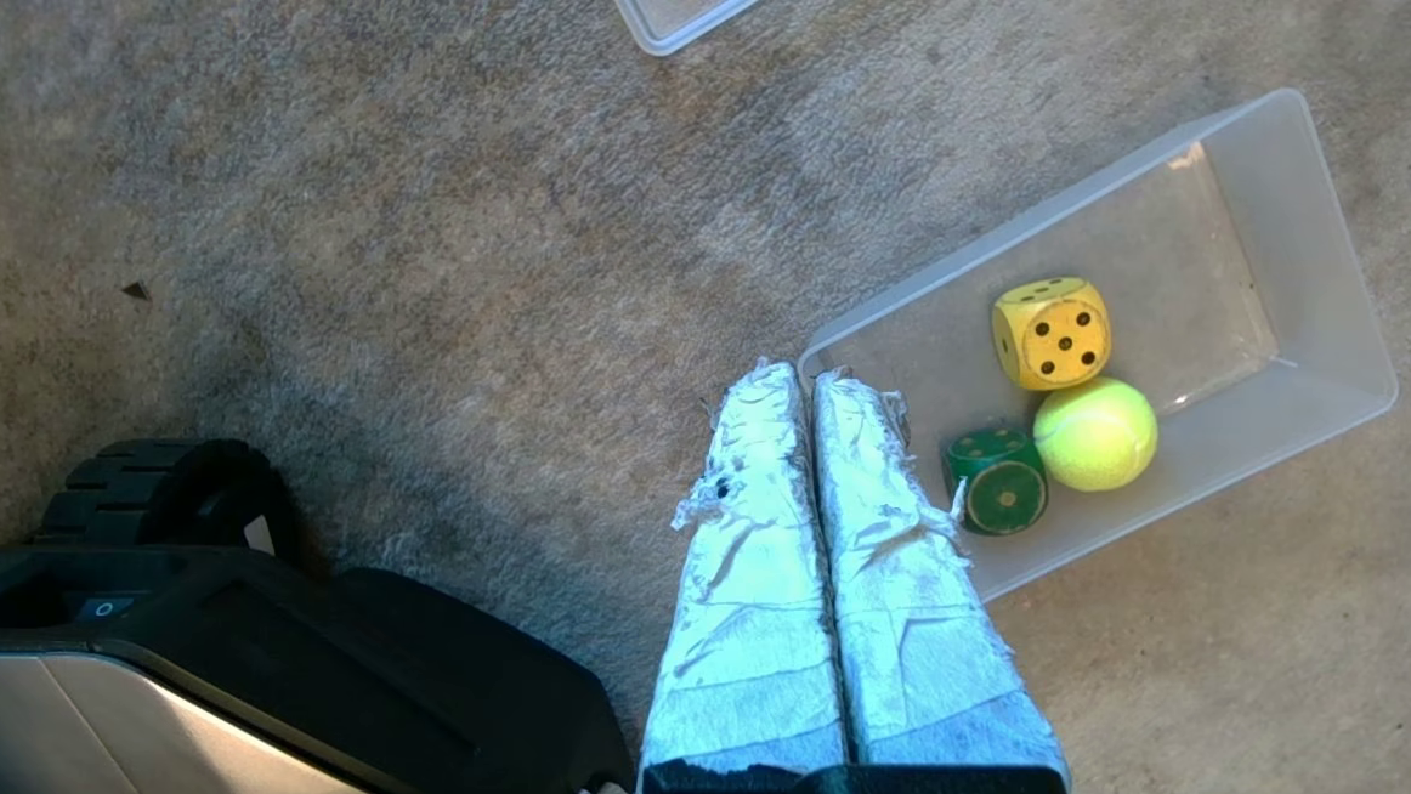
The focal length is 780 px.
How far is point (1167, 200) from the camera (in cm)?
43.9
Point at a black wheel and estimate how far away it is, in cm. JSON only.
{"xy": [193, 493], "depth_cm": 42.5}
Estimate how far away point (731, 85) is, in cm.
42.5
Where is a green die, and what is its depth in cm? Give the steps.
Pixel: (992, 457)
Endpoints: (983, 430), (1012, 531)
Span in the image = sqrt((1012 - 983)^2 + (531 - 430)^2) = 105 px
Physical span: about 6.2 cm
Distance = focal length * physical span / span in the image = 780 * 6.2 / 105 = 46.1 cm
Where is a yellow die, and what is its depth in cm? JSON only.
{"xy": [1052, 313], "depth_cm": 40.9}
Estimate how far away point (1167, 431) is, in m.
0.473
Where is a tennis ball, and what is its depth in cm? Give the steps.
Pixel: (1094, 429)
Endpoints: (1039, 454), (1153, 417)
Span in the image = sqrt((1153 - 1039)^2 + (454 - 417)^2) = 120 px
Physical span: about 6.3 cm
Distance = focal length * physical span / span in the image = 780 * 6.3 / 120 = 41.0 cm
